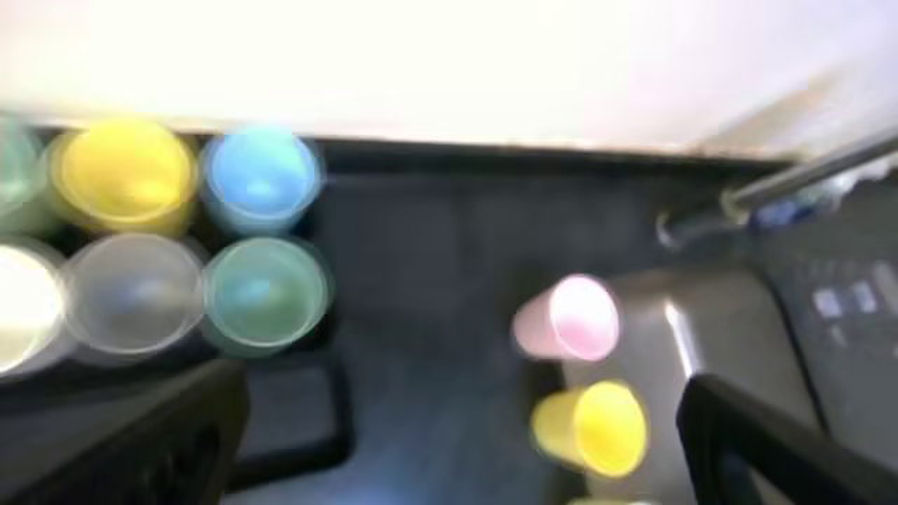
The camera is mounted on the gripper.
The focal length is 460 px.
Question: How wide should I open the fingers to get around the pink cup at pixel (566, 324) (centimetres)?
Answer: 10.1 cm

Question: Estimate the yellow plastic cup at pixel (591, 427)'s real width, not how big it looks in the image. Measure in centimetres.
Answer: 10.1 cm

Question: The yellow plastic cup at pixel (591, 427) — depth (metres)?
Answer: 0.414 m

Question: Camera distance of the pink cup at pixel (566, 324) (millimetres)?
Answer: 435 mm

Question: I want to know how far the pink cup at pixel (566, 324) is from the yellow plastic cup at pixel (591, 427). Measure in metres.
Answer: 0.095 m

